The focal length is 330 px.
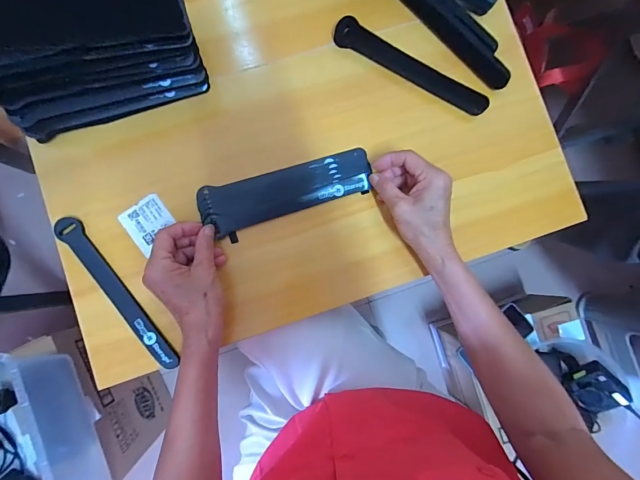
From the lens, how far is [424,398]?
426 mm

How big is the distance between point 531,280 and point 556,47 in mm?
573

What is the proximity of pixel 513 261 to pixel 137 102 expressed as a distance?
37.14 inches

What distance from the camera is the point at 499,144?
1.365ft

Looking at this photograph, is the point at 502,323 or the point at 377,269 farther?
the point at 377,269

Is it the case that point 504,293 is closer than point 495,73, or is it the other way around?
point 495,73

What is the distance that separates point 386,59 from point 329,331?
0.334 meters

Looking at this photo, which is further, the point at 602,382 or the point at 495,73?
the point at 602,382

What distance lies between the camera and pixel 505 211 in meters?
0.418

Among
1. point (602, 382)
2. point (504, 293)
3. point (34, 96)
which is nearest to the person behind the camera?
point (34, 96)

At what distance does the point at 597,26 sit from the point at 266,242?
86.5 cm

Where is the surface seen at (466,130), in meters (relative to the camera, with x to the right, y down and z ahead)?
(0.183, -0.137, 0.420)

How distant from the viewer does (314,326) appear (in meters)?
0.394

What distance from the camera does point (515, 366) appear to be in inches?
12.68

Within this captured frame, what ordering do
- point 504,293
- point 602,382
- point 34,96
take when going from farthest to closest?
point 504,293
point 602,382
point 34,96

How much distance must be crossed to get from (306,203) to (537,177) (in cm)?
28.1

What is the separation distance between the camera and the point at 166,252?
318 mm

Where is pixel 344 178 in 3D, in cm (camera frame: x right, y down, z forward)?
(2.8, -7.1, 38.6)

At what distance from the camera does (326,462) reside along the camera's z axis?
33.1 cm

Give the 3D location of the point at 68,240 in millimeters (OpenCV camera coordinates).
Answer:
(-274, 1, 357)

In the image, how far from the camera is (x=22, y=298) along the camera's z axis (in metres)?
0.920

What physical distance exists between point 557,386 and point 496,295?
2.236 ft

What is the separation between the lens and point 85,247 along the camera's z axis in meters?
0.360
